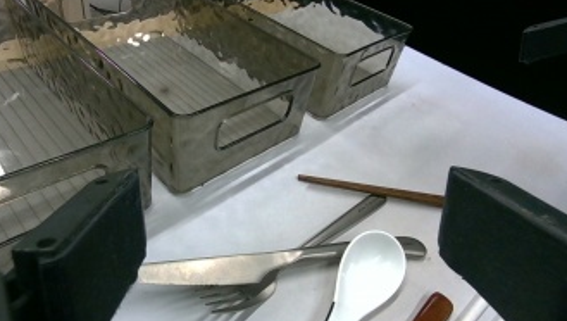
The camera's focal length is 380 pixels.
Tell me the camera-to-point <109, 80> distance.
Looks like 0.279 m.
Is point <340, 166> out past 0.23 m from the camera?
Yes
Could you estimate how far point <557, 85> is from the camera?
0.644 m from the camera.
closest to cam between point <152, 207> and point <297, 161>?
Point <152, 207> is closer.
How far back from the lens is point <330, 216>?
It's roughly 0.303 m from the lens.
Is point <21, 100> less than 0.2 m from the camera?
No
